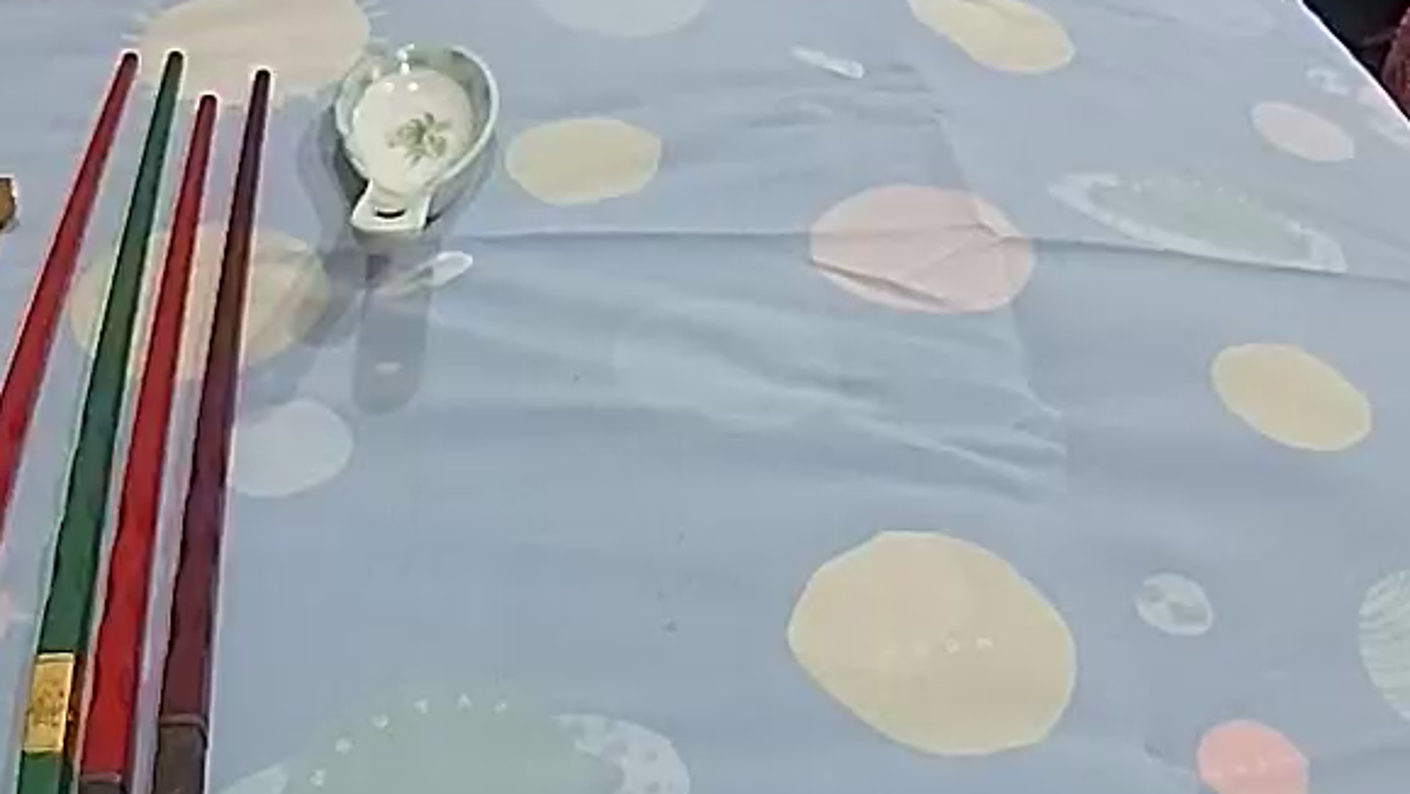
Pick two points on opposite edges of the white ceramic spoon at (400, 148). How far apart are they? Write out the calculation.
Actual size ≈ 3.7 cm
Opposite edges: (332, 155), (492, 139)
Size in pixels = sqrt((492 - 332)^2 + (155 - 139)^2) = 161 px
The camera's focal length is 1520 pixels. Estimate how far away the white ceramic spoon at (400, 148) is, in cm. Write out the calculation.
Depth = focal length * actual size / size in pixels = 1520 * 3.7 / 161 = 34.9 cm
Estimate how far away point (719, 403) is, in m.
0.279
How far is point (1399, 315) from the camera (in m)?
0.306
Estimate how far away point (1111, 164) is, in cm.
34.1
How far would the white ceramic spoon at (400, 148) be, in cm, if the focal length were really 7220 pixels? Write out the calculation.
Depth = focal length * actual size / size in pixels = 7220 * 3.7 / 161 = 165.9 cm
